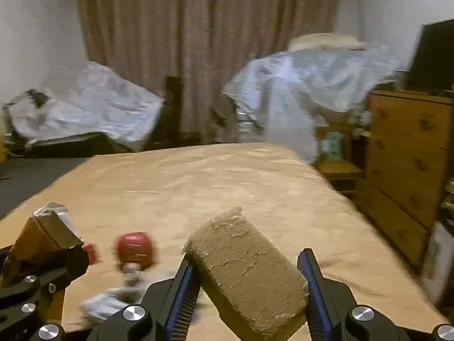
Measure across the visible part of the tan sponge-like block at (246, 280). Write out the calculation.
Actual size ≈ 3.5 cm
Opposite edges: (216, 310), (278, 249)
Size in the image = √((278 − 216)² + (310 − 249)²) = 87 px
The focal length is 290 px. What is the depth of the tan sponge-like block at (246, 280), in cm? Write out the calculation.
Depth = focal length × actual size / size in the image = 290 × 3.5 / 87 = 11.7 cm
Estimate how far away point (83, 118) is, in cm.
196.2
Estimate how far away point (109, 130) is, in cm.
193.4
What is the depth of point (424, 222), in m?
1.18
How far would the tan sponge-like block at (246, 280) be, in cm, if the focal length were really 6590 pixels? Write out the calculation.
Depth = focal length × actual size / size in the image = 6590 × 3.5 / 87 = 265.1 cm
